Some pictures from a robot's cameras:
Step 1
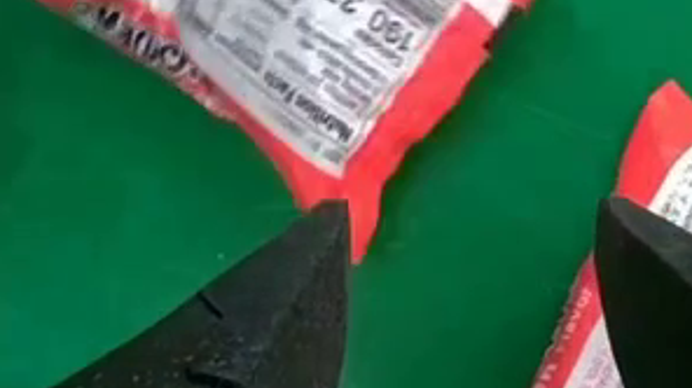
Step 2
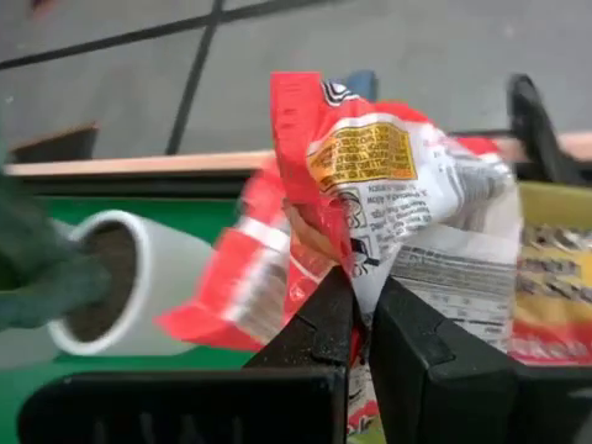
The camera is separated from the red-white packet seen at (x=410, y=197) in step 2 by 96 millimetres.
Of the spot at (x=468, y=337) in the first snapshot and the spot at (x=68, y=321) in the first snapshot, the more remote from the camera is the spot at (x=68, y=321) in the first snapshot.
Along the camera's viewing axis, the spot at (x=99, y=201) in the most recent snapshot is 402 millimetres out.
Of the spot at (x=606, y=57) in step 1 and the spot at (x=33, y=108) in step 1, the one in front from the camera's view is the spot at (x=606, y=57) in step 1.
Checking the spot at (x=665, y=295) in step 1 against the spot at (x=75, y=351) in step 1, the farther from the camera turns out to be the spot at (x=75, y=351) in step 1.
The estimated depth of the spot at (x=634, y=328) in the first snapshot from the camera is 97 millimetres.
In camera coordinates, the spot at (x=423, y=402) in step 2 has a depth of 62 millimetres.
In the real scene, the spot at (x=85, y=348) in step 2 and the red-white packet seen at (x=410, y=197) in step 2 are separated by 237 millimetres, point to point.
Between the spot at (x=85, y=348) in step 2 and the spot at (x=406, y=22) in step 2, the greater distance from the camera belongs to the spot at (x=406, y=22) in step 2.
